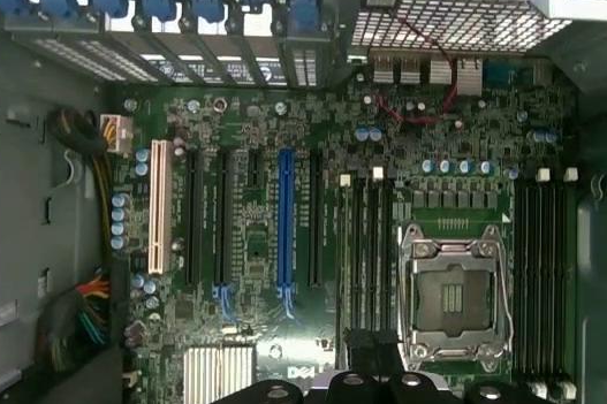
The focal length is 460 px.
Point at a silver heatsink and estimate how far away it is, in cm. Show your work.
Position in the image: (217, 371)
Endpoints: (184, 380), (253, 376)
Apparent size = √((253 - 184)² + (380 - 376)²) = 69 px
Real size ≈ 4.5 cm
Depth = focal length × real size / apparent size = 460 × 4.5 / 69 = 30.0 cm
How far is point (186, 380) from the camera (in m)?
0.30
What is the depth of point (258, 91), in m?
0.31
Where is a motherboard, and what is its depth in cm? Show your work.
Position in the image: (286, 219)
Endpoints: (116, 261), (564, 231)
Apparent size = √((564 - 116)² + (261 - 231)²) = 449 px
Real size ≈ 30.9 cm
Depth = focal length × real size / apparent size = 460 × 30.9 / 449 = 31.7 cm
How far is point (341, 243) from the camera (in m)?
0.31
